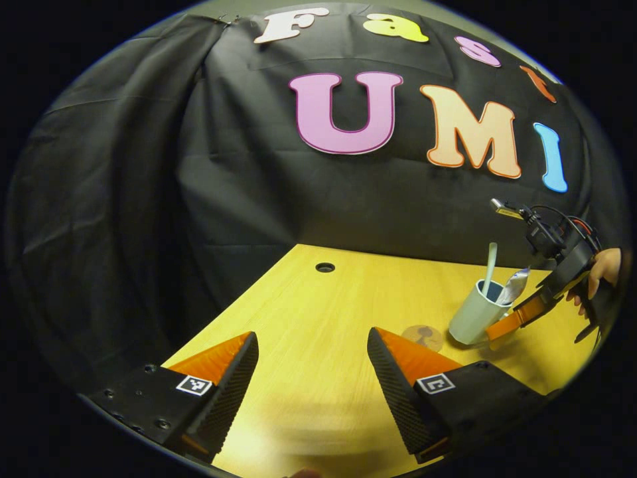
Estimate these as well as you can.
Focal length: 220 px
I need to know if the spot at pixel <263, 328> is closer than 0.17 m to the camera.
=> no
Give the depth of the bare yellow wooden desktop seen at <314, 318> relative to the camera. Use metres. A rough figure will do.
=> 0.37 m
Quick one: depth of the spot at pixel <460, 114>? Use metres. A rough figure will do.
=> 0.40 m
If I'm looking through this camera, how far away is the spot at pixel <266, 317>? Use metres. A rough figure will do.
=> 0.37 m
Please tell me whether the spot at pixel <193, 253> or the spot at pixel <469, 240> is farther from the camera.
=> the spot at pixel <193, 253>
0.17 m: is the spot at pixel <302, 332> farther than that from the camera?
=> yes
